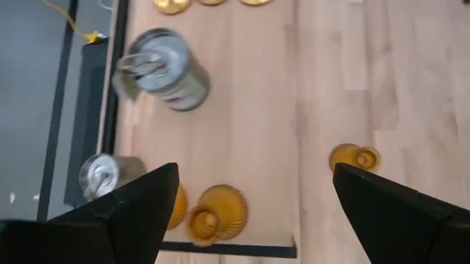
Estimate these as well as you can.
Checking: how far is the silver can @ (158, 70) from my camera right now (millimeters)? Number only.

264

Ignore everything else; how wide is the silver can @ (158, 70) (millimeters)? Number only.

75

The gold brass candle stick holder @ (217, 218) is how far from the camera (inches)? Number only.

10

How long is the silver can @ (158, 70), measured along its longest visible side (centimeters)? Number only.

11

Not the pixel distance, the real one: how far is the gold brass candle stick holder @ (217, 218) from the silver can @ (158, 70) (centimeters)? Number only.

18

